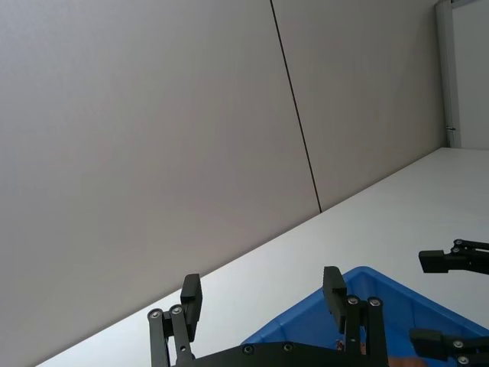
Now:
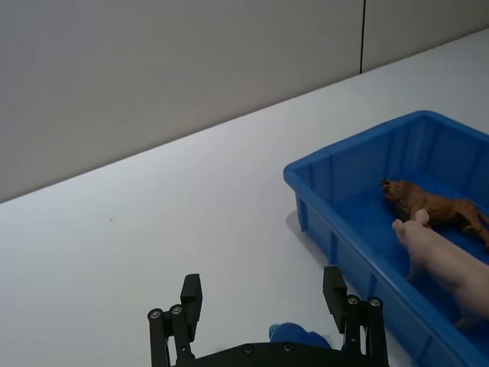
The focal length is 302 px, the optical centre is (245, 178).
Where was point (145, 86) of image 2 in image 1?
[122, 260]
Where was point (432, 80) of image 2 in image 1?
[382, 212]
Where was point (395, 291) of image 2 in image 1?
out of view
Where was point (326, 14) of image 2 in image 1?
[277, 172]
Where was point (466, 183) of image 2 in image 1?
hidden
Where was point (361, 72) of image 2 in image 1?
[321, 210]
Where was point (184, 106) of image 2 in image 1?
[160, 270]
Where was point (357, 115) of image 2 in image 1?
[319, 258]
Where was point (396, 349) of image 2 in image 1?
out of view
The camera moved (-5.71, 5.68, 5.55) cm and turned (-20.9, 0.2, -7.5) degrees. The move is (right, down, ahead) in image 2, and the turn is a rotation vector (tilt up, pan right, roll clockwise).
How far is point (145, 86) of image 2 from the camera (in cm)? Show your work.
Match in image 1: (122, 260)
Lens distortion: small
Without the rotation = (122, 260) rotated by (20.9, -0.2, 7.5) degrees = (121, 132)
Parallax in y = 132 - 86 = 46 px
Pixels from centre = 132 - 178 = -46 px
Depth = (focal length * move down - pixels from centre * move ahead) / parallax = (302 * 5.68 - (-46) * 5.55) / 46 = (1715.36 - (-255.3)) / 46 = 1970.66 / 46 = 42.8 cm
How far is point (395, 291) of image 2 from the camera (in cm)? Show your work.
Match in image 1: out of view, so can't triangulate
Estimated depth ≈ 16.8 cm
